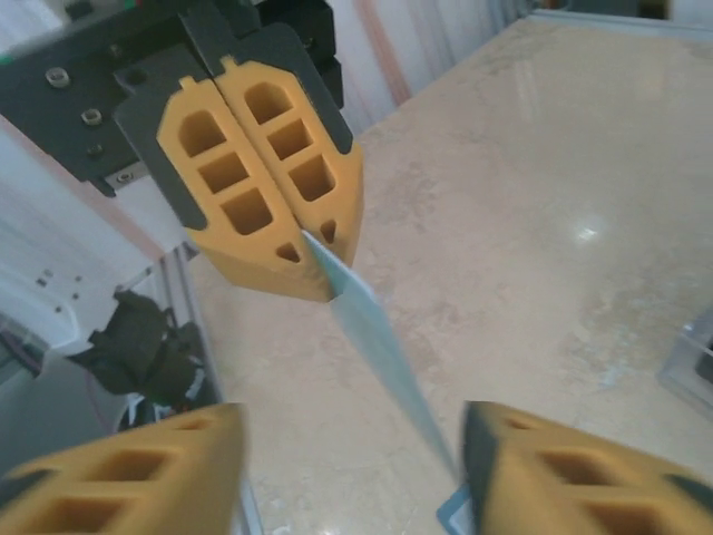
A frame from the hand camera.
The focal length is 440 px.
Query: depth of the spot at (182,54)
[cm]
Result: 11.6 centimeters.
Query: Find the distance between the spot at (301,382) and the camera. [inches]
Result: 18.2 inches.
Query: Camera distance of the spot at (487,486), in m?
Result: 0.079 meters.
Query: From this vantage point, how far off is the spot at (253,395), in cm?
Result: 48.1 centimeters.
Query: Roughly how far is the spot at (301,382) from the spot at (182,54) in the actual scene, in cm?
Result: 39.0 centimeters.
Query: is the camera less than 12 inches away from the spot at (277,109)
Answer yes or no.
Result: Yes.
